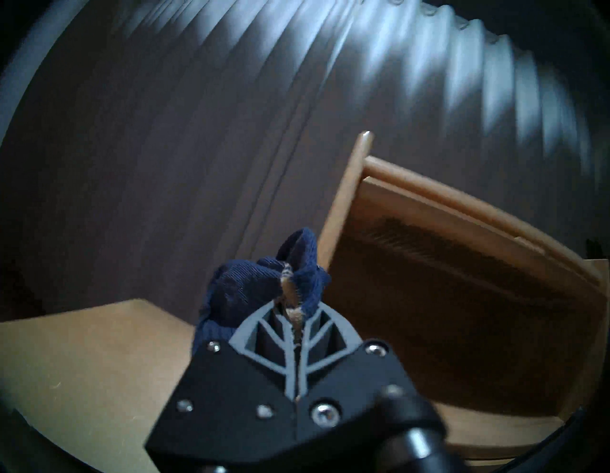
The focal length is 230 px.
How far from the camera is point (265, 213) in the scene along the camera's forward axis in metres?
1.026

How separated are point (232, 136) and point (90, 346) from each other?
1037mm

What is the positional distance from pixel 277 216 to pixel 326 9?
1.396m

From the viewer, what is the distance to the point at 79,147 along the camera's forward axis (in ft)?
3.696

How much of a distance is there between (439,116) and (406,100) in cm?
19.7

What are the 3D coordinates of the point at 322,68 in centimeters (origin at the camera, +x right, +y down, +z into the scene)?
(11.1, -90.0, 116.1)

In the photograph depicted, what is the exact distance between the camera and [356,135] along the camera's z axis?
1.111 metres

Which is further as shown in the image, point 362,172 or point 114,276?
point 114,276

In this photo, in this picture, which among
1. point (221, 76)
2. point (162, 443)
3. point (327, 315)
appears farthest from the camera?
point (221, 76)

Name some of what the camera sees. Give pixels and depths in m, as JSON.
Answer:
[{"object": "socks", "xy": [257, 286], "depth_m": 0.125}]

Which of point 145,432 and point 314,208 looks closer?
point 145,432

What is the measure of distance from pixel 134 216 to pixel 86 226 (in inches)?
12.61

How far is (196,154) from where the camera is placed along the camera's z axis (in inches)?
42.56

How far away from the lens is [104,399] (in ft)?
0.724

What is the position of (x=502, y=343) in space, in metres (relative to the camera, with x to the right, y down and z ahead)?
(0.382, 0.206, 0.370)

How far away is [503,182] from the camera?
3.524 feet

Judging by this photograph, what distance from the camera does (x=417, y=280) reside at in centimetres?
49.3

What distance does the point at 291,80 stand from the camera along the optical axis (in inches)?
45.07
